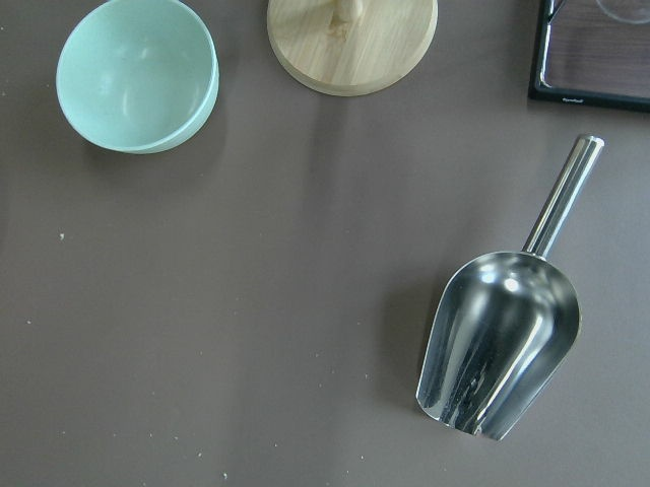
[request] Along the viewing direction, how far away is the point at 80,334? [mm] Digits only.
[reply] 413
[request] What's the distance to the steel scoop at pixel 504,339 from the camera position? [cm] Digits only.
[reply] 35.3
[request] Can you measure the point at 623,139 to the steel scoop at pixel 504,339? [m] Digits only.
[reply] 0.194
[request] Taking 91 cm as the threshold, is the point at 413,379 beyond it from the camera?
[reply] no
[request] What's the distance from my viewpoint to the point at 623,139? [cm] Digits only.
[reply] 38.4
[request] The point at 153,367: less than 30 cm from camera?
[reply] no
